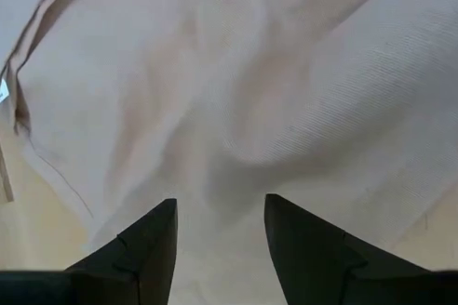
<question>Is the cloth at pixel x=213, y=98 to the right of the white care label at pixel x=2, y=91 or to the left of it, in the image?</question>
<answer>Right</answer>
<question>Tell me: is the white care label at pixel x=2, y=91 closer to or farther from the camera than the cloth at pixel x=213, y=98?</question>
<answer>Farther</answer>
